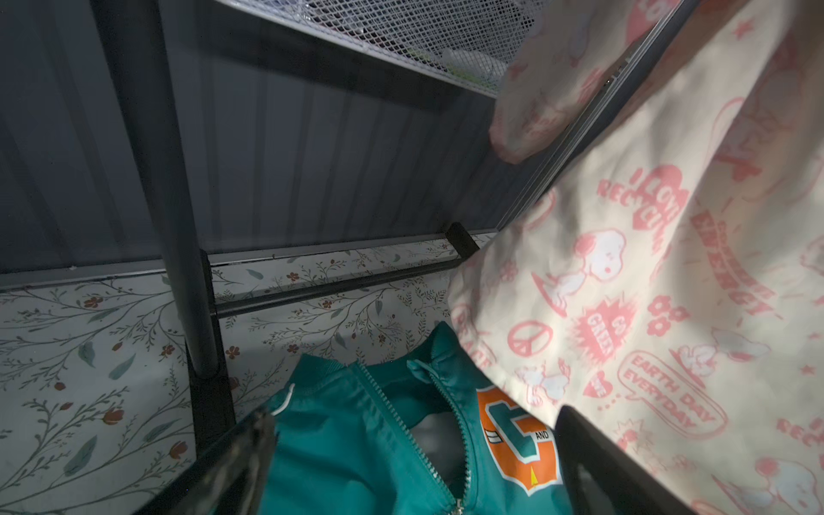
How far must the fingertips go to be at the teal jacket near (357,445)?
149 millimeters
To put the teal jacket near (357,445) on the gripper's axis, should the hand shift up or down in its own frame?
down
